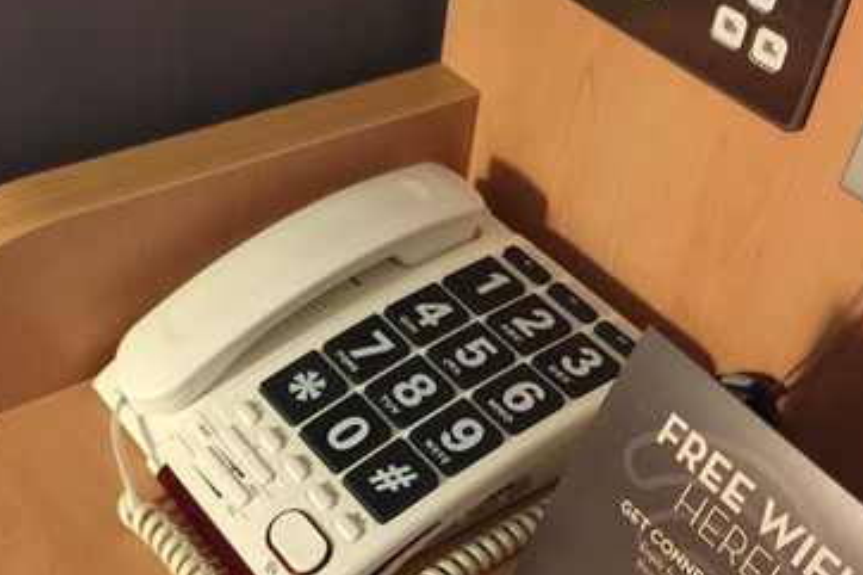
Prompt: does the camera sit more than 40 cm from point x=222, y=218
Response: yep

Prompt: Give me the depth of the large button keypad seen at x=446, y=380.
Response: Close to 75.4 cm.

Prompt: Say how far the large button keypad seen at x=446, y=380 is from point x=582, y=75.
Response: It comes to 15.3 cm.

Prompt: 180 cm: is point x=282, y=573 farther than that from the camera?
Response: nope

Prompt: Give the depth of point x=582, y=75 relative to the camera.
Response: Roughly 80.0 cm.

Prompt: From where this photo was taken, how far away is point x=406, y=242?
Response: 79.2 cm, roughly.

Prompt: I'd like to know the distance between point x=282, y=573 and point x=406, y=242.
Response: roughly 16.7 cm

